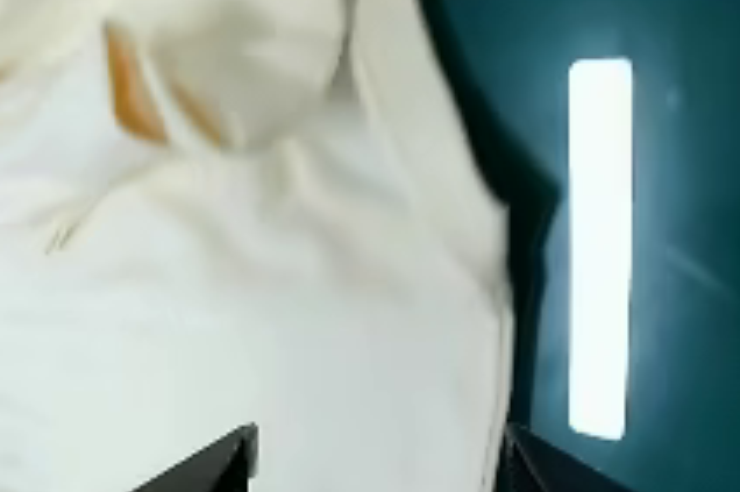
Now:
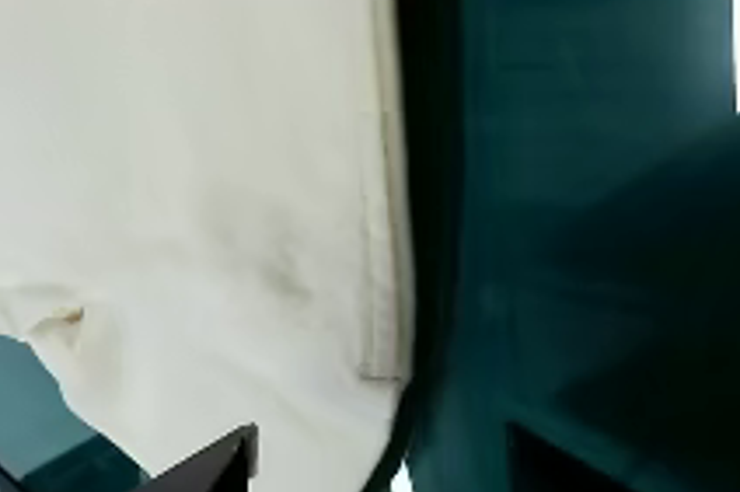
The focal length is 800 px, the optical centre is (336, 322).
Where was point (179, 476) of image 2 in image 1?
on the gripper
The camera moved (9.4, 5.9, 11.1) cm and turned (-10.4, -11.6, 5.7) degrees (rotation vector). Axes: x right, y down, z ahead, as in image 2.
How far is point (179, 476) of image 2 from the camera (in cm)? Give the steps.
Same point in image 1: it moves with the camera, so can't triangulate
Depth by eye ~ 13.2 cm
